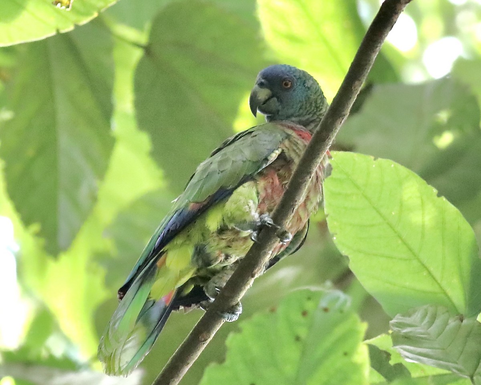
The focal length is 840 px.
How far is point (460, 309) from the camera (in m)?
0.734
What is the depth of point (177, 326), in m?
1.010
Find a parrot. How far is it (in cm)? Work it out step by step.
Location: (220, 218)
Edge pixels: (107, 372), (316, 81)
Span in the image = sqrt((316 - 107)^2 + (372 - 81)^2) = 358 px
True span: about 37.0 cm
Distance from the camera = focal length * true span / span in the image = 840 * 37.0 / 358 = 86.8 cm
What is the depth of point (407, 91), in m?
0.952
